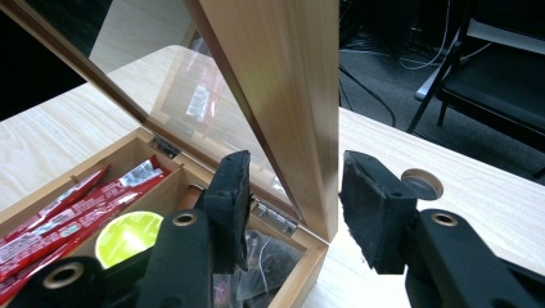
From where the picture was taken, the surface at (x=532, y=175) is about 118 cm away.
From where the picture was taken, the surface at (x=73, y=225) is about 22 cm away.
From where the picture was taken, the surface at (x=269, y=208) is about 23 cm away.
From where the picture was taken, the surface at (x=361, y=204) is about 8 cm away.
